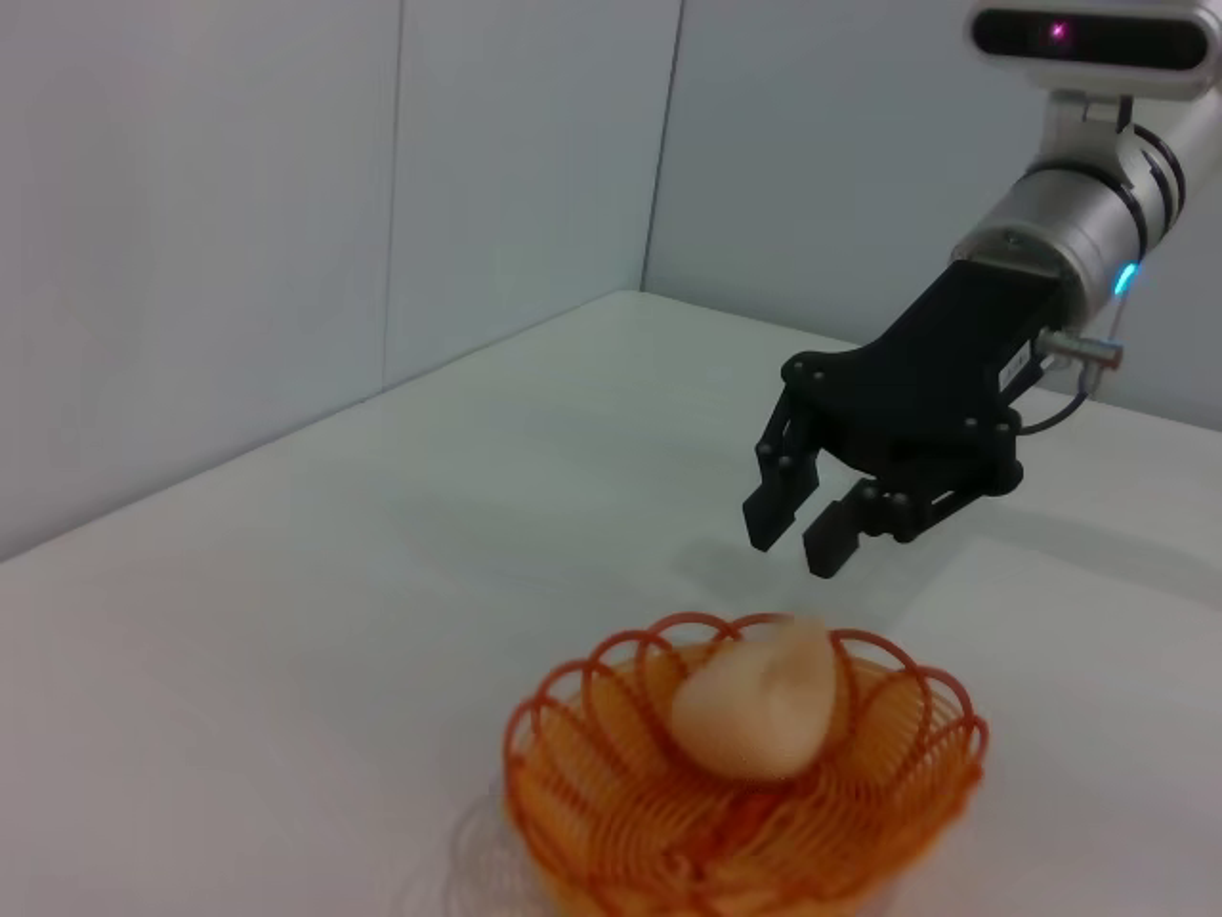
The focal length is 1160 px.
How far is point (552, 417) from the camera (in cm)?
66.2
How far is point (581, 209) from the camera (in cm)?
80.0
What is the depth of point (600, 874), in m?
0.334
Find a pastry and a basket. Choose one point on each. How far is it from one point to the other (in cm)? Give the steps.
Pastry: at (758, 698), depth ≈ 37.9 cm
Basket: at (556, 767), depth ≈ 36.9 cm
Offset across the image ≈ 6.8 cm
Depth offset = 37.9 − 36.9 = 1.0 cm
Distance = √(offset across the image² + depth offset²) = √(6.8² + 1.0²) = 6.9 cm
